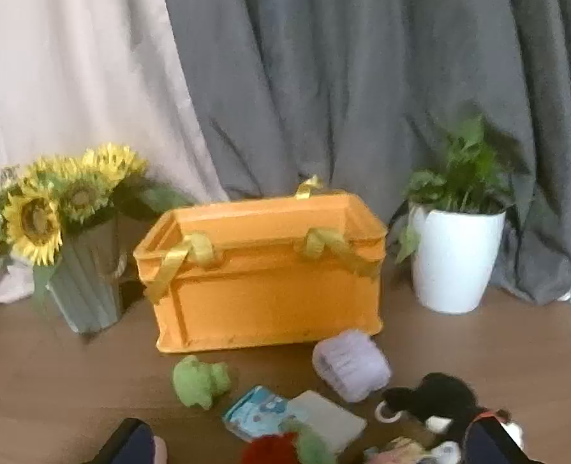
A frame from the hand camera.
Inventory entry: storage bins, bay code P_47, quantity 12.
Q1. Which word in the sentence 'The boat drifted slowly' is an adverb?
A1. The adverb is 'slowly'.

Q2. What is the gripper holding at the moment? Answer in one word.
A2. Nothing

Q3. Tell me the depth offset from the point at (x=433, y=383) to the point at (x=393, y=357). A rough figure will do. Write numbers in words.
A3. one hundred twelve millimetres

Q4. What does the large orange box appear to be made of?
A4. It appears to be made of plastic.

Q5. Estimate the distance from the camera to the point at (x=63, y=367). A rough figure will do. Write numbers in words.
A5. four hundred fifty-three millimetres

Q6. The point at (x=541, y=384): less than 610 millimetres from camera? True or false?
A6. true

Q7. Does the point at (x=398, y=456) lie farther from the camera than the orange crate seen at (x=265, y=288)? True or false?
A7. false

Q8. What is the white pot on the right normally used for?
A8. It is normally used for growing a plant.

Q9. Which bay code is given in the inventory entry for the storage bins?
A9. The bay code given is P_47.

